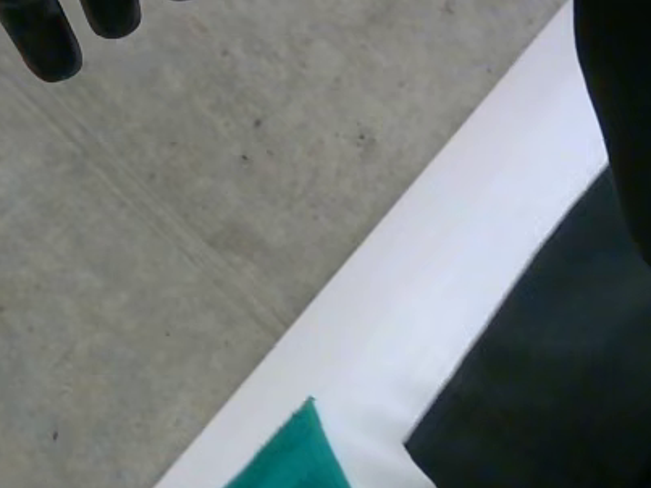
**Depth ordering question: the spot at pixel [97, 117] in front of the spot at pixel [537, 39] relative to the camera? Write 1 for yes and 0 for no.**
1

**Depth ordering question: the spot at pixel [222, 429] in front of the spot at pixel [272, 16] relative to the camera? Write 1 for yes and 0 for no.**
1

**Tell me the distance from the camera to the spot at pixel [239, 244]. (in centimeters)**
63.3

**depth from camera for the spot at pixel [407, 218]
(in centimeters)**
62.5

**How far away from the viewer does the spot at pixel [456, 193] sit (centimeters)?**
57.6

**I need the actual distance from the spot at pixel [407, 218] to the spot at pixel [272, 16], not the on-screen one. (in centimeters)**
25.6

